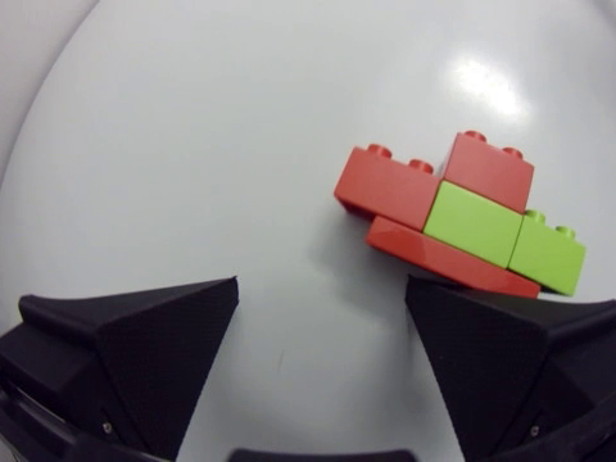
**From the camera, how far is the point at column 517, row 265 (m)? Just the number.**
0.077

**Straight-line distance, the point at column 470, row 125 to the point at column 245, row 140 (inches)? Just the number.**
4.3

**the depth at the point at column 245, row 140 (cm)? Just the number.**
14.1

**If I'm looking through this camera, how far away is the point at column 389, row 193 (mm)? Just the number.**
91

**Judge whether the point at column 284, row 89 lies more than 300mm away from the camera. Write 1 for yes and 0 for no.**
0

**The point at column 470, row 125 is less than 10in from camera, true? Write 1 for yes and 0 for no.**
1

